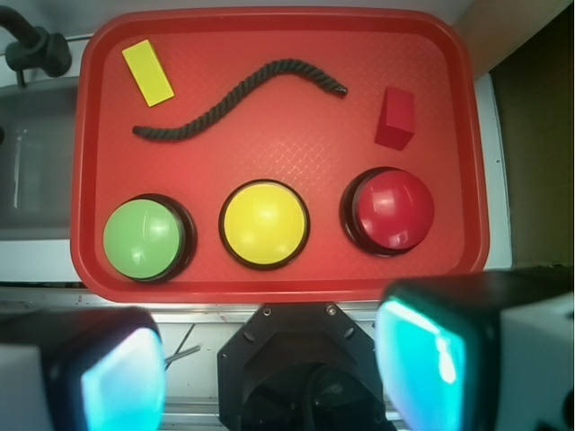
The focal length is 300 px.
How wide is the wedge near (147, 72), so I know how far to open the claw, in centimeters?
2.9 cm.
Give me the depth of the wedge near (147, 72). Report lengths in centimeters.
29.0 cm.
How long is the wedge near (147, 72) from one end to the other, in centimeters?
6.4 cm.
